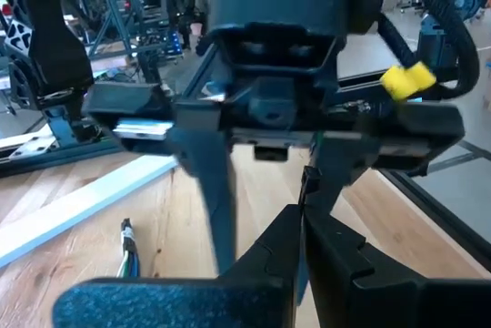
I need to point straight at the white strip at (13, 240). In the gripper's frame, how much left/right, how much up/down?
256 millimetres left / 106 millimetres down

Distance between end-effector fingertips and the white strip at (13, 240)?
310 millimetres

